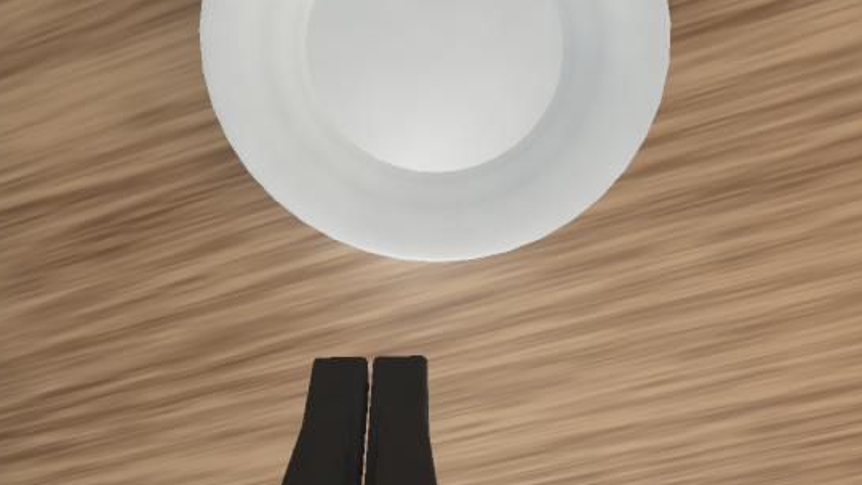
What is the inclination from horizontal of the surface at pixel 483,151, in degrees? about 0°
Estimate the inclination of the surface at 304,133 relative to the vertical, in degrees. about 70°
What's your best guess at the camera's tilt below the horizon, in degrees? about 58°
